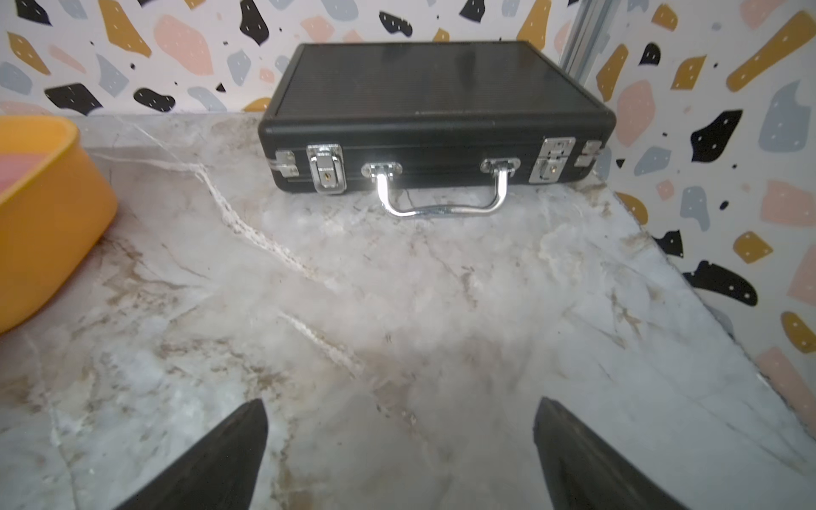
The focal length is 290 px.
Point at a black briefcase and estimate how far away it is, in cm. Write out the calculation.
Location: (381, 115)
Opposite edges: (258, 131), (613, 127)
Size in pixels = √((613 − 258)² + (131 − 127)²) = 355 px
Actual size ≈ 29.1 cm
Distance = focal length × actual size / size in pixels = 290 × 29.1 / 355 = 23.8 cm
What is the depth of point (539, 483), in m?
0.14
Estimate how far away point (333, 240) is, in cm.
23.5
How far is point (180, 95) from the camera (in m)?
0.39
